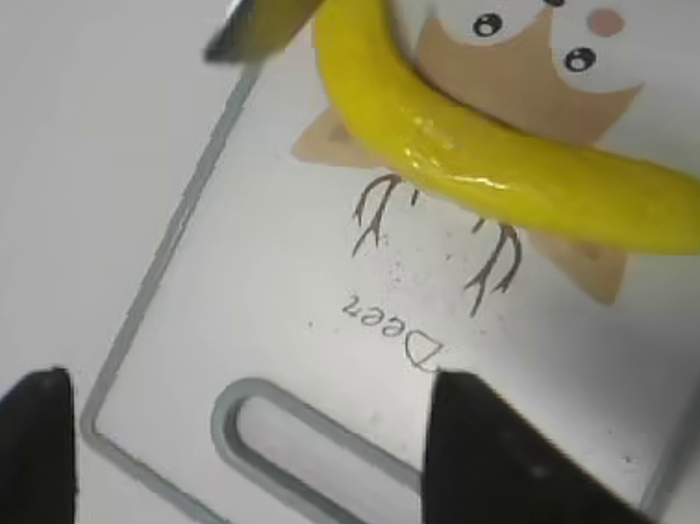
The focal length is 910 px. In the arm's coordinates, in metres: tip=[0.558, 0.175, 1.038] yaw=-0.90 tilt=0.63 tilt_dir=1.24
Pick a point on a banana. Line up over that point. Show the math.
Banana: pixel (515, 178)
Where the gripper would land: (477, 381)
Offset right in the image: about 0.019 m
Offset up in the image: about 0.074 m
Image right, in the arm's axes = (cos(yaw), sin(yaw)) = (cos(-0.90), sin(-0.90)) = (0.622, -0.783)
Image up, in the arm's axes = (-sin(yaw), cos(yaw)) = (0.783, 0.622)
Move = offset right * image right + offset up * image up = 0.019 * (0.622, -0.783) + 0.074 * (0.783, 0.622) = (0.070, 0.031) m
Goal = tip + move = (0.558, 0.175) + (0.070, 0.031) = (0.628, 0.206) m
Length of the move = sqrt(0.070^2 + 0.031^2) = 0.077 m
Lined up already (within 0.02 m)? 0.077 >= 0.02, so no
